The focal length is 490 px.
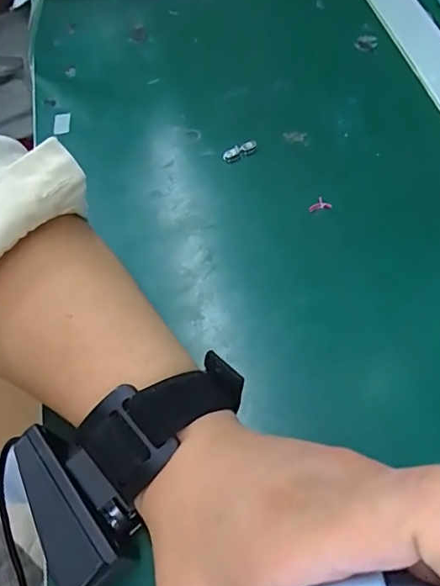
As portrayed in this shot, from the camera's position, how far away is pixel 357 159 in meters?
0.33

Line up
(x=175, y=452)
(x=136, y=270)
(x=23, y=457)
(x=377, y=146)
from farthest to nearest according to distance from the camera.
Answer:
(x=377, y=146) → (x=136, y=270) → (x=23, y=457) → (x=175, y=452)

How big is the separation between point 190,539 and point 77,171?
0.16 m

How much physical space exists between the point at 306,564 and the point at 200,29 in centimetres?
41.1

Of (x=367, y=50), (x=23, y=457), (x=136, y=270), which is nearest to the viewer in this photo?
(x=23, y=457)

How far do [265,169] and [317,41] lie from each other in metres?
0.15

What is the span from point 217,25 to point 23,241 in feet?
0.95

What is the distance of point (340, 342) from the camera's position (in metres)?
0.27

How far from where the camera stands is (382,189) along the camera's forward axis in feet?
1.04

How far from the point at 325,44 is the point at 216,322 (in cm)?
26.5

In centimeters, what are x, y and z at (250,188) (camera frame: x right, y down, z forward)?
(2.1, -7.1, 32.9)

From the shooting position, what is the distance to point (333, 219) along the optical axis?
308mm

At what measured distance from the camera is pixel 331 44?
39.7 cm

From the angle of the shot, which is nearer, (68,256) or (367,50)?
(68,256)

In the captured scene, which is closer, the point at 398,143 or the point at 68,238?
the point at 68,238

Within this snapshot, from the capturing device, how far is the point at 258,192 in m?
0.32

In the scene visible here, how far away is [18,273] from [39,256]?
1.2 cm

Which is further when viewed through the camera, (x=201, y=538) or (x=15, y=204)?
(x=15, y=204)

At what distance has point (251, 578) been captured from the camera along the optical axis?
13.3 centimetres

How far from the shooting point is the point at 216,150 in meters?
0.34

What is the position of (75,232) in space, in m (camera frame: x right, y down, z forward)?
(-0.072, -0.030, 0.244)

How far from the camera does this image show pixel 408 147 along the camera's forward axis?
339mm

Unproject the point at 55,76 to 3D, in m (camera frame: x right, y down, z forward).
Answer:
(-0.134, -0.177, 0.402)
